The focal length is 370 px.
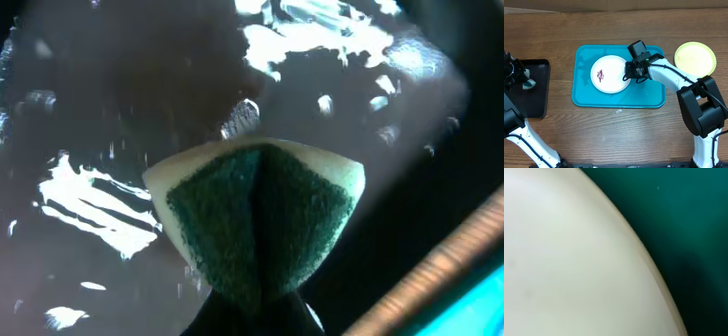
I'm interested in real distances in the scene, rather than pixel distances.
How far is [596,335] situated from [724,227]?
0.050 meters

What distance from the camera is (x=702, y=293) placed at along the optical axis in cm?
9.7

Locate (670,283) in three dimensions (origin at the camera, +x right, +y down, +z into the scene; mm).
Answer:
(15, 9, 102)

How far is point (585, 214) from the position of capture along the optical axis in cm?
11.6

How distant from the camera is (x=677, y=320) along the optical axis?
10.0 cm

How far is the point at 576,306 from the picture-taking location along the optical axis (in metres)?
0.117

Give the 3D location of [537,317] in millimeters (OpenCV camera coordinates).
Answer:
(-24, 21, 125)

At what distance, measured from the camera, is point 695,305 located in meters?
0.098

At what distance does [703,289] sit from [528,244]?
5.9 cm

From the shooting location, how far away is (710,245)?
3.78 inches

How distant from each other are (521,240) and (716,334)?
2.70 inches

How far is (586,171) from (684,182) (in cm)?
3.0

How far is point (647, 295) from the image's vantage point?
4.12 inches

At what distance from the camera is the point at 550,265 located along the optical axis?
12.2cm

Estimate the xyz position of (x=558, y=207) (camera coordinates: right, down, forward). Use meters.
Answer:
(-0.016, -0.013, 0.121)

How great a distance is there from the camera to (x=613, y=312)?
0.111 m
